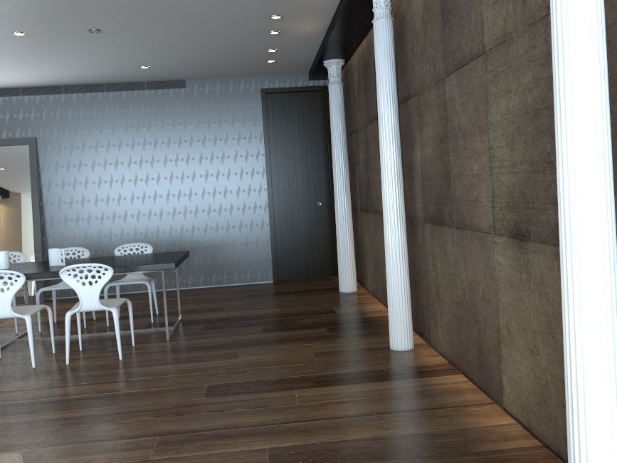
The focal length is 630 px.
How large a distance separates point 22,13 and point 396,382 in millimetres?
4383

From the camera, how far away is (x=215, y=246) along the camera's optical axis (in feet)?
30.0

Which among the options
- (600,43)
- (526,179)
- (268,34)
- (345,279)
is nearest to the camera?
(600,43)

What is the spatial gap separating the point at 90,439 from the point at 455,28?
3.26 m

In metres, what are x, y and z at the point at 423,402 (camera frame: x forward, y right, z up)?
(3.80, 0.69, -1.02)

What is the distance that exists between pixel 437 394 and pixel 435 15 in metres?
2.52

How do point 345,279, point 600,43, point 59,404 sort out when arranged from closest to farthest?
point 600,43, point 59,404, point 345,279

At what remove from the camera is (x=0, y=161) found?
8.79 meters

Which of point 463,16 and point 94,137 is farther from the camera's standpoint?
point 94,137

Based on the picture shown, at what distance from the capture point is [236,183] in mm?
9126

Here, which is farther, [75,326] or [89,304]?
[75,326]

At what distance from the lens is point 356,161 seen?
316 inches

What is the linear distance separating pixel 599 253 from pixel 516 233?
121cm

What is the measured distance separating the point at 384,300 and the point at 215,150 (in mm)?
3642

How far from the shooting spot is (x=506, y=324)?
3.44 metres

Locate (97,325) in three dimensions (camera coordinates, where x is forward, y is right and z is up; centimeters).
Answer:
(688, -229, -101)

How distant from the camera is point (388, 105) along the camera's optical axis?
4895 millimetres

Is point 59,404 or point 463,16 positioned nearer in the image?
point 463,16

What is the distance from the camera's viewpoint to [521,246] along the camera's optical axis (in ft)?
10.4

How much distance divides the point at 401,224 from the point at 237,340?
1.88 meters

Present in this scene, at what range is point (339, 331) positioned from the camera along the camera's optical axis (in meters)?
5.81

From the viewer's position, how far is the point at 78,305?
5514 millimetres

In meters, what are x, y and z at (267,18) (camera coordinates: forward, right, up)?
(6.10, -0.39, 2.07)
